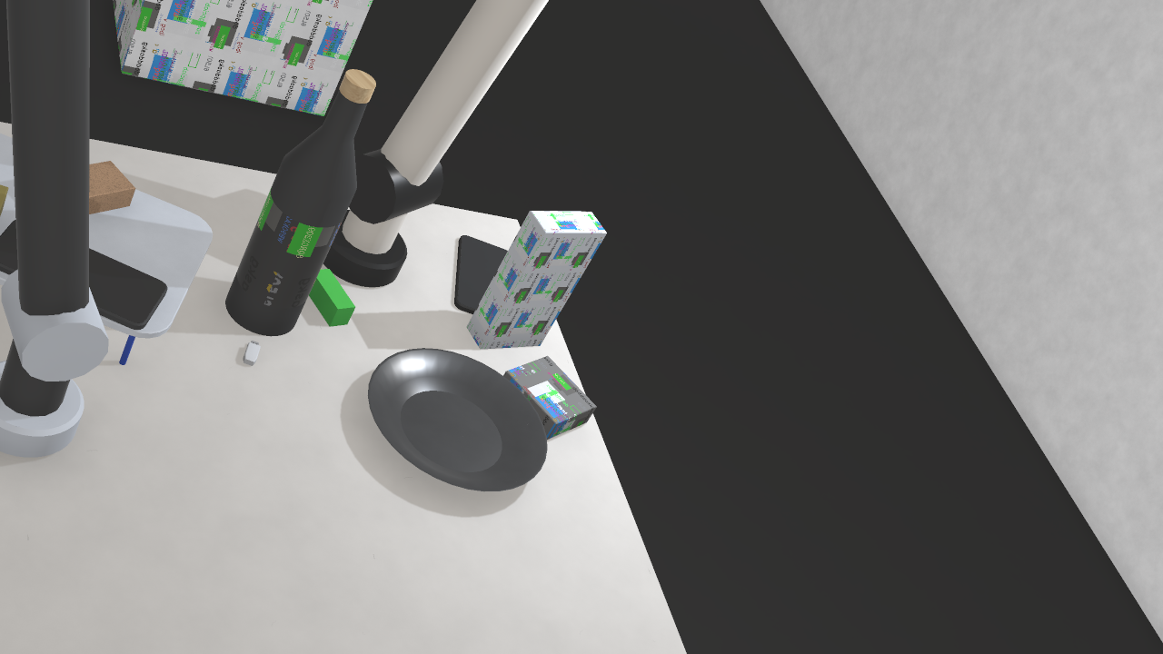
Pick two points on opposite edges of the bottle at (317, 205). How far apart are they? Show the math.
True span ≈ 7.4 cm
Opposite edges: (272, 185), (343, 217)
Span in the image = √((343 − 272)² + (217 − 185)²) = 78 px
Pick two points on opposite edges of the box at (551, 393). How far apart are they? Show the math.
True span ≈ 8.8 cm
Opposite edges: (530, 363), (575, 427)
Span in the image = √((575 − 530)² + (427 − 363)²) = 78 px
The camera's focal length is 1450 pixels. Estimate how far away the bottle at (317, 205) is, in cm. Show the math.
Depth = focal length × true span / span in the image = 1450 × 7.4 / 78 = 137.6 cm
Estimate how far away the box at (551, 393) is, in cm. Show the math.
Depth = focal length × true span / span in the image = 1450 × 8.8 / 78 = 163.6 cm
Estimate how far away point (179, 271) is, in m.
1.411
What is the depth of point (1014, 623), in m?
3.232
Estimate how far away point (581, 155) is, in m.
3.914
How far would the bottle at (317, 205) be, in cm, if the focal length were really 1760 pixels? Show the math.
Depth = focal length × true span / span in the image = 1760 × 7.4 / 78 = 167.0 cm
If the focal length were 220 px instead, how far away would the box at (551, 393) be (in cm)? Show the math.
Depth = focal length × true span / span in the image = 220 × 8.8 / 78 = 24.8 cm
